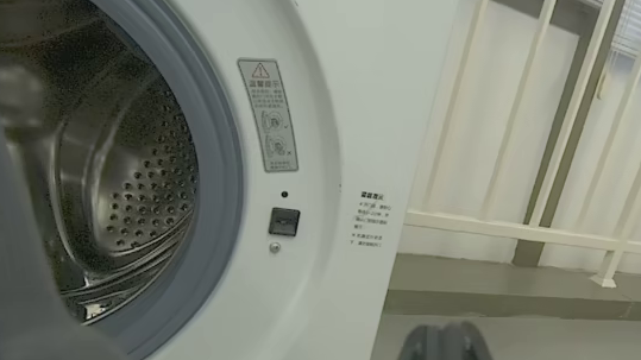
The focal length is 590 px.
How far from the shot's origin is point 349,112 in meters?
0.443

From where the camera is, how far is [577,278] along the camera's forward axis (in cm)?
164.6

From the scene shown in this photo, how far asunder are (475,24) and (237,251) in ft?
3.233

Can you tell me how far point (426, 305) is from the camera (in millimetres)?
1430

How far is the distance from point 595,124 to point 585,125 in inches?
1.15

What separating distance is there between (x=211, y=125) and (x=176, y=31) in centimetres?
6.2

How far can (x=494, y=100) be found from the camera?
4.689ft

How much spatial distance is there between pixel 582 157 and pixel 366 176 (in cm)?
120.6

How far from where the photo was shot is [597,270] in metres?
1.683

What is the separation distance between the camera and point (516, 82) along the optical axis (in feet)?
4.639

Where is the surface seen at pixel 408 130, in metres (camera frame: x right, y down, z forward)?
(0.066, -0.038, 0.460)

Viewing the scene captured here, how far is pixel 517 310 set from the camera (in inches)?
58.57

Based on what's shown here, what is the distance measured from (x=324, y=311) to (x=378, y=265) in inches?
2.28

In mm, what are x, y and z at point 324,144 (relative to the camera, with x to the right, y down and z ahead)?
(3, -26, 461)

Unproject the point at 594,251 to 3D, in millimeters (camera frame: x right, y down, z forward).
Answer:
(794, 205, 1649)

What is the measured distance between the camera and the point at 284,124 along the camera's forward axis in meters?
0.449

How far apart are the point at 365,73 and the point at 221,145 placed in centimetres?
11.1

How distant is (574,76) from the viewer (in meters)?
1.410
